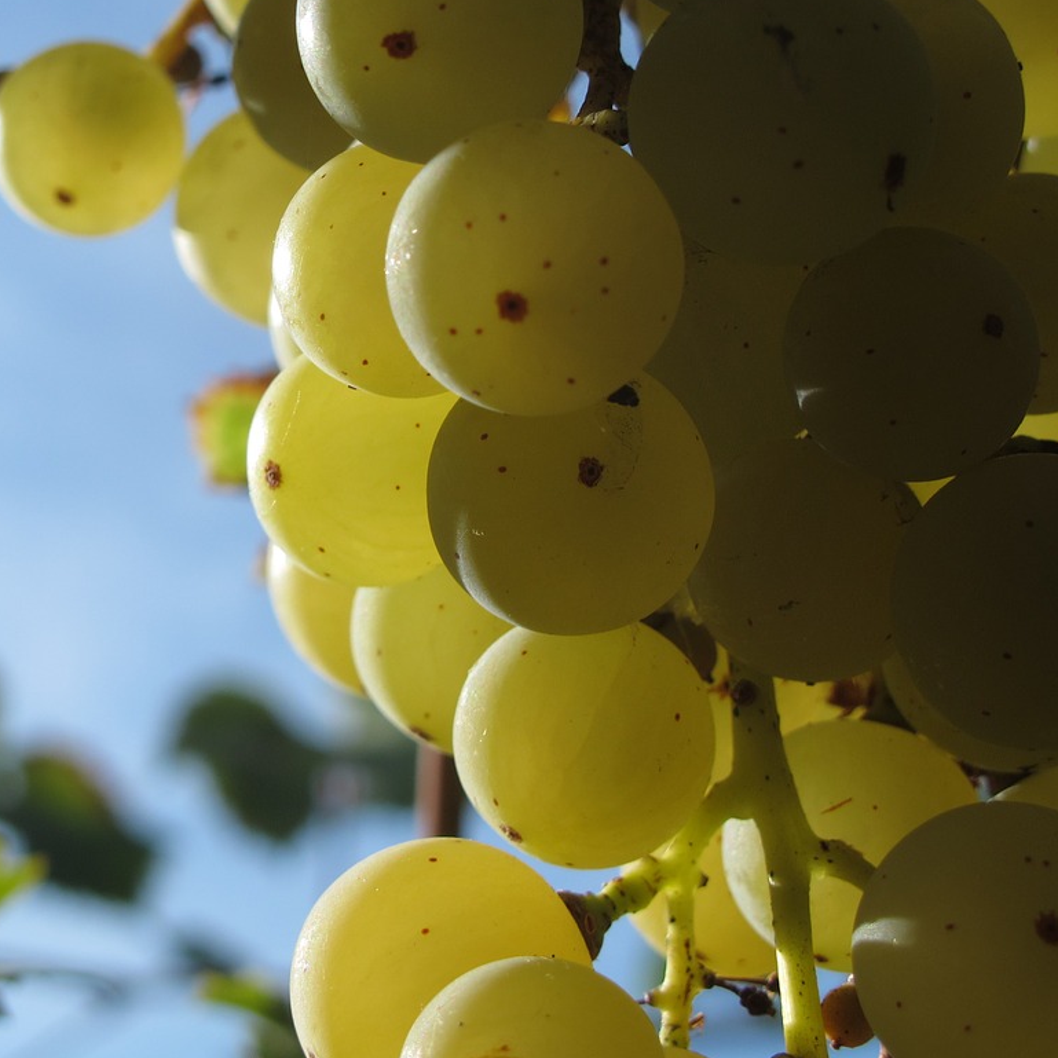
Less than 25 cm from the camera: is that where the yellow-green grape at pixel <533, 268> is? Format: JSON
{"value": true}
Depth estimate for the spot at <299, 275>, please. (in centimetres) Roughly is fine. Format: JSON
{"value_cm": 13}
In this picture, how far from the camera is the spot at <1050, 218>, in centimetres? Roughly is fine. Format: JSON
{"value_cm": 13}
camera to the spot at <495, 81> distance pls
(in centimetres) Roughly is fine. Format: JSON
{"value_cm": 13}
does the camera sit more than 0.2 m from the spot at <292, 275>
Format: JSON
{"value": false}
